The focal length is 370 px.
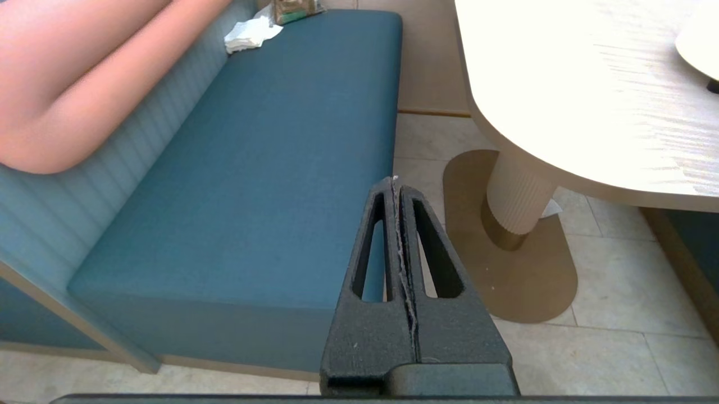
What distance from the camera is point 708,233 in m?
0.978

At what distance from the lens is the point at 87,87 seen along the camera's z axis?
497mm

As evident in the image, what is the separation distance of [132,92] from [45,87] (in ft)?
0.403

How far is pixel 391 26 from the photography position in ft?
3.738

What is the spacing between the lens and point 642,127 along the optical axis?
37.3 cm

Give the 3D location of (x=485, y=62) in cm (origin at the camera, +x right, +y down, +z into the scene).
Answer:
(15.8, -18.2, 44.8)

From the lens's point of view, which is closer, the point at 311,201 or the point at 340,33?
the point at 311,201

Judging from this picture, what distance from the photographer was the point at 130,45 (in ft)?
1.847

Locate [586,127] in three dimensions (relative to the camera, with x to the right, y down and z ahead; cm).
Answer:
(23.3, -8.4, 36.9)

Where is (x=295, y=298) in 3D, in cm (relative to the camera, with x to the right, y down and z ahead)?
(-8.5, 12.2, 50.7)

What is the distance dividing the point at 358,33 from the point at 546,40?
2.290 feet

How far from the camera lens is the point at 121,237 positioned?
1.907ft

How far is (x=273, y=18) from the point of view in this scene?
1182 millimetres

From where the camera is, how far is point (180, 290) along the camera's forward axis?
0.516 meters

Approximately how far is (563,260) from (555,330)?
0.764ft

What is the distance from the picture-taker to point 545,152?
338mm

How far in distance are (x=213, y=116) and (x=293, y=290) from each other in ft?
1.593

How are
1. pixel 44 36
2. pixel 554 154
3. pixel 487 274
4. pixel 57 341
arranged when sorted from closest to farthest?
pixel 554 154
pixel 44 36
pixel 57 341
pixel 487 274

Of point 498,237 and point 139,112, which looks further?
point 498,237

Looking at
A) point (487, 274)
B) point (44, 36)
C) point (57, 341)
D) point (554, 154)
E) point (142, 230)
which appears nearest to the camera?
point (554, 154)

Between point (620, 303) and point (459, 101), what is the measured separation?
0.936 metres

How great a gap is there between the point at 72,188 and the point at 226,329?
308 millimetres

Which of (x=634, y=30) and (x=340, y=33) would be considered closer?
(x=634, y=30)
